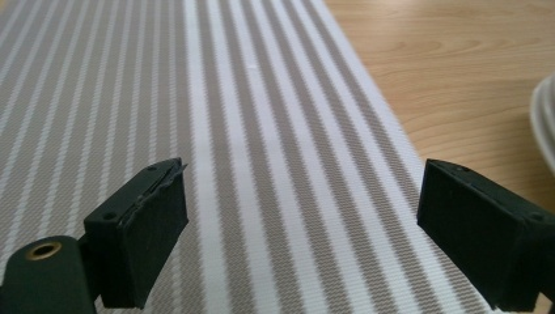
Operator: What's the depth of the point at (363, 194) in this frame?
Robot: 17 centimeters
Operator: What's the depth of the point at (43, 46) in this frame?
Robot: 22 centimeters
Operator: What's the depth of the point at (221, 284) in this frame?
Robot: 13 centimeters
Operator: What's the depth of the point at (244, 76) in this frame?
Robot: 22 centimeters
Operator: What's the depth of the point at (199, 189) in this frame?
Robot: 16 centimeters
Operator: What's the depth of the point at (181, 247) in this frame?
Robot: 14 centimeters
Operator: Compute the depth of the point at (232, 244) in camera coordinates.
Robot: 15 centimeters
